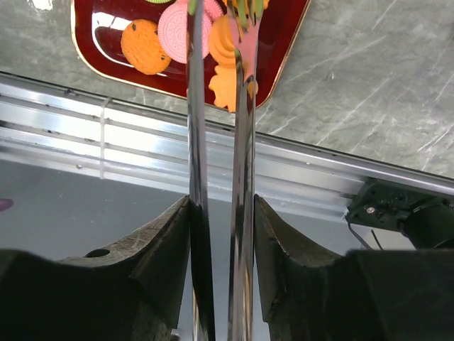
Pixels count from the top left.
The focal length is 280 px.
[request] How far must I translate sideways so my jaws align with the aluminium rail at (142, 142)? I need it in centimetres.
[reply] 9.0 centimetres left
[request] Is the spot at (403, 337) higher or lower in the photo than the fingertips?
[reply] lower
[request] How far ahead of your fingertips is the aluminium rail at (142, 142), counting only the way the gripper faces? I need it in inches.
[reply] about 5.0 inches
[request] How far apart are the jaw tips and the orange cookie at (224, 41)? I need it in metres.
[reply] about 0.135 metres
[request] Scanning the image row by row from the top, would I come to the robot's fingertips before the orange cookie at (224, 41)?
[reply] no
